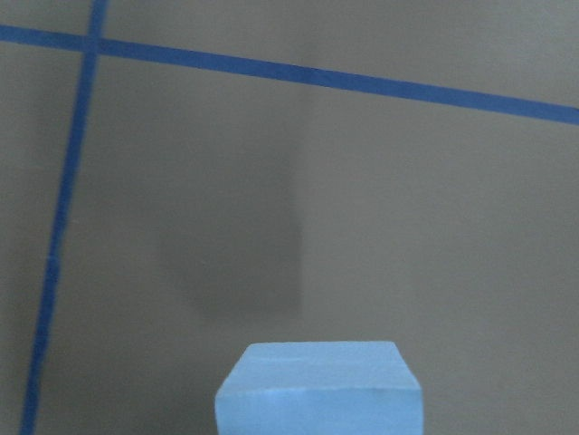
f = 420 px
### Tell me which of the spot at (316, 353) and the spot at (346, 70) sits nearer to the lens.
The spot at (316, 353).

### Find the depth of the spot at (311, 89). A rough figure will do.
~26 cm.

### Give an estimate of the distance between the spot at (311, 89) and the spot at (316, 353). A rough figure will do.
~16 cm.

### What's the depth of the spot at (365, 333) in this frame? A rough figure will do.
~26 cm.

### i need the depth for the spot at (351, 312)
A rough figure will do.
~26 cm.

